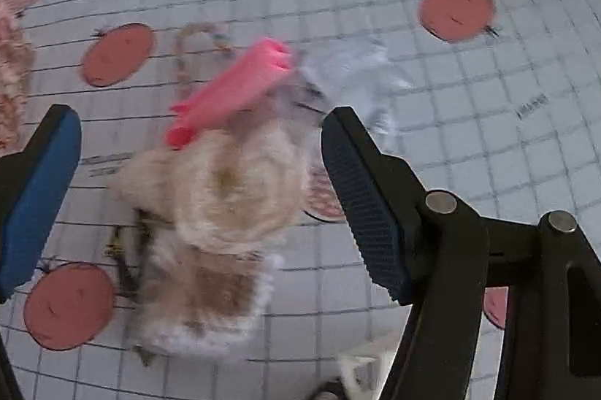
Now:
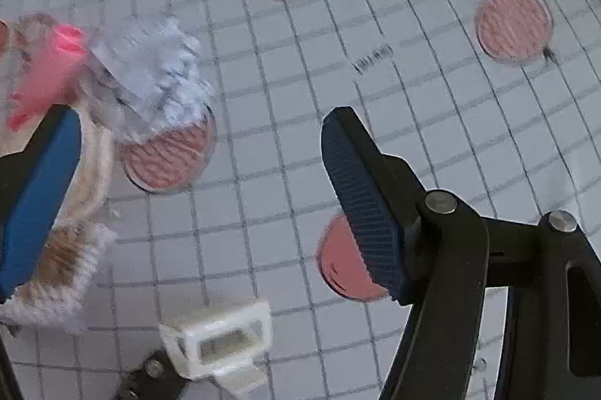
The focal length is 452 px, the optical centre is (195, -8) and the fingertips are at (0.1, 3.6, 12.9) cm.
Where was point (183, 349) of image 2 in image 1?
[358, 380]
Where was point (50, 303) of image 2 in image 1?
[223, 334]
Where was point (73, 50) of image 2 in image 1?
[279, 65]
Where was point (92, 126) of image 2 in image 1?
[290, 148]
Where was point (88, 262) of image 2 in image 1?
[264, 291]
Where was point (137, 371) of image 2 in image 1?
out of view
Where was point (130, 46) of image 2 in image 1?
[343, 69]
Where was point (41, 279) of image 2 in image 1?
[212, 308]
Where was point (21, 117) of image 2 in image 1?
[186, 130]
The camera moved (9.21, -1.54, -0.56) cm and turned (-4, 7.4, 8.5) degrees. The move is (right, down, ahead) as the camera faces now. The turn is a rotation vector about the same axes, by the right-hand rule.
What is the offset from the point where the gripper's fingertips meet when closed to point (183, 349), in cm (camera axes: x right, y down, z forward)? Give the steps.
In image 1: (358, 380)
Lens distortion: too large to triangulate
Depth by eye ≈ 16.5 cm
Right of the camera ≈ -0.6 cm
Down from the camera ≈ 17.0 cm
Offset = (right, down, depth) - fingertips = (-0.6, 17.0, 16.5) - (0.1, 3.6, 12.9) = (-0.7, 13.4, 3.6) cm
Is that point where the fingertips would close? no
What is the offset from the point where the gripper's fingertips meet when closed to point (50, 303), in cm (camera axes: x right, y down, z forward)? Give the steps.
In image 1: (223, 334)
Lens distortion: too large to triangulate
Depth by eye ≈ 19.2 cm
Right of the camera ≈ -7.9 cm
Down from the camera ≈ 16.8 cm
Offset = (right, down, depth) - fingertips = (-7.9, 16.8, 19.2) - (0.1, 3.6, 12.9) = (-8.0, 13.2, 6.3) cm
Is that point where the fingertips would close? no
